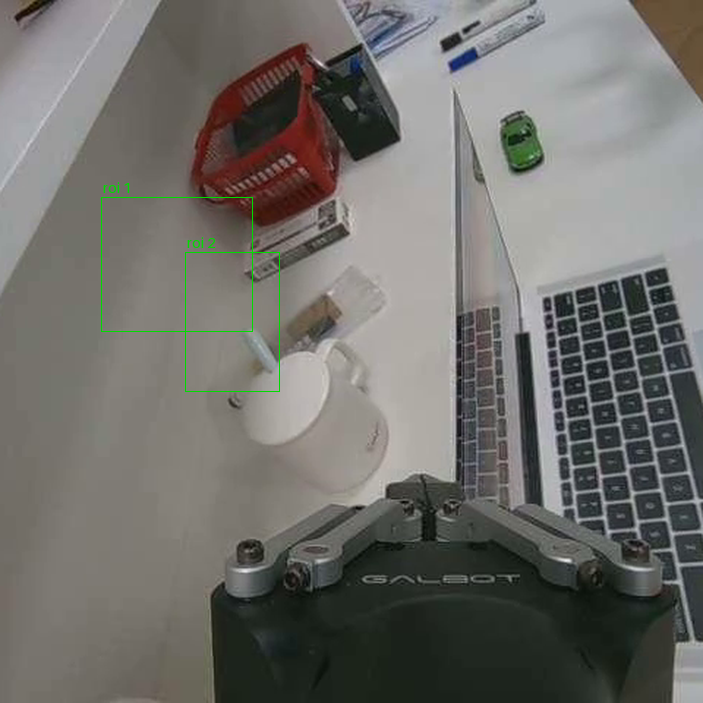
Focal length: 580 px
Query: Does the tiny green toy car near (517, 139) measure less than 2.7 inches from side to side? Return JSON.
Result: {"estimate": true}
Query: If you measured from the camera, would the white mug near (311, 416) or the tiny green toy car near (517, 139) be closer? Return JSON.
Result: {"estimate": "white mug"}
